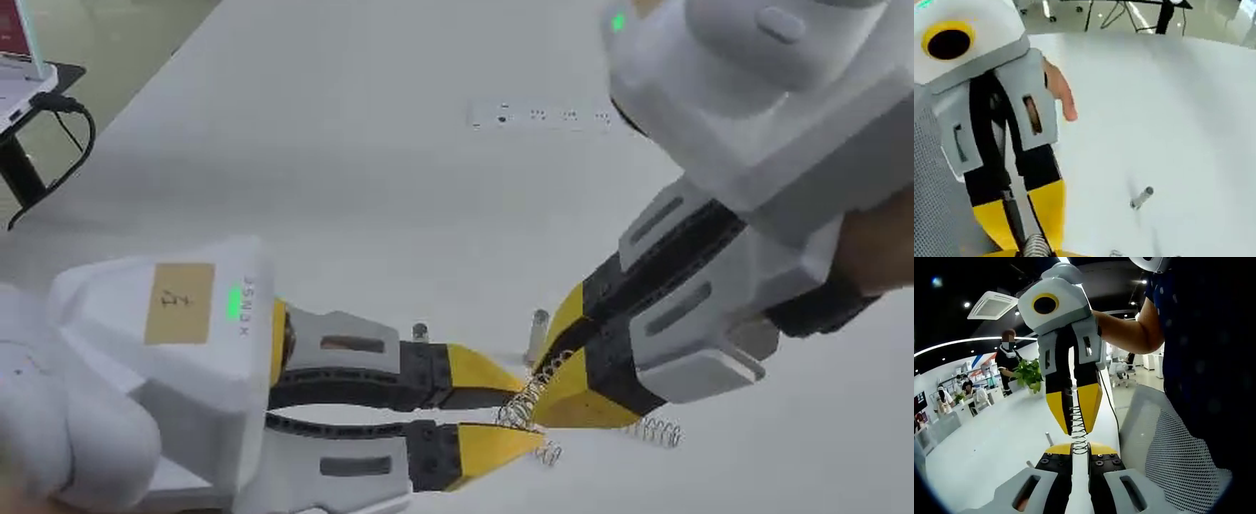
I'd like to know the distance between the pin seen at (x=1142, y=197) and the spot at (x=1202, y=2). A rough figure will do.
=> About 3855 millimetres
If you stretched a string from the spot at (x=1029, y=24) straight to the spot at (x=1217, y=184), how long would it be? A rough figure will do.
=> About 2070 millimetres
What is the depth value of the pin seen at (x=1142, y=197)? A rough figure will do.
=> About 283 millimetres
